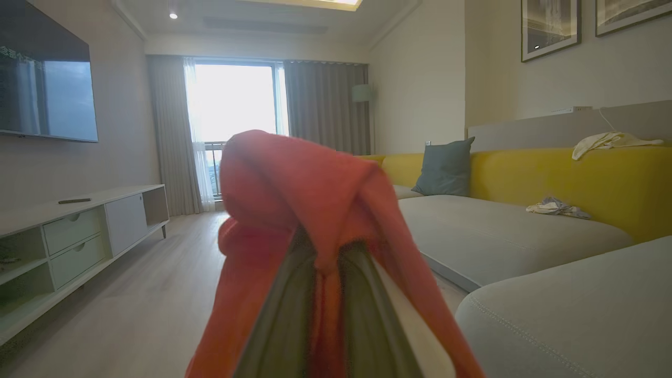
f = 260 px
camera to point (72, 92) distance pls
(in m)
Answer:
1.50
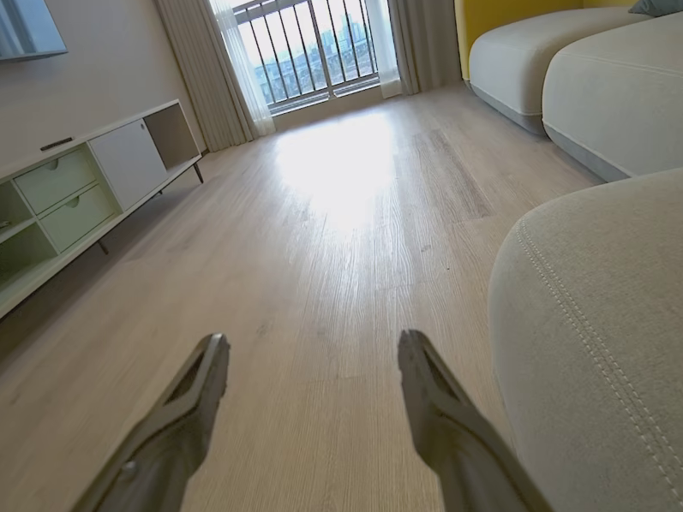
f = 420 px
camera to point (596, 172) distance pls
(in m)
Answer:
1.21
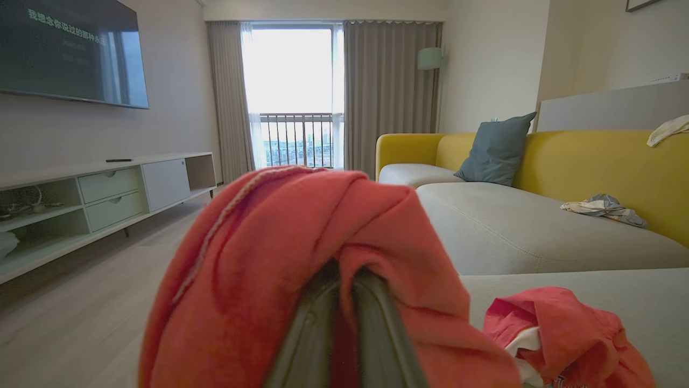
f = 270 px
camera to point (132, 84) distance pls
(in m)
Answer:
1.85
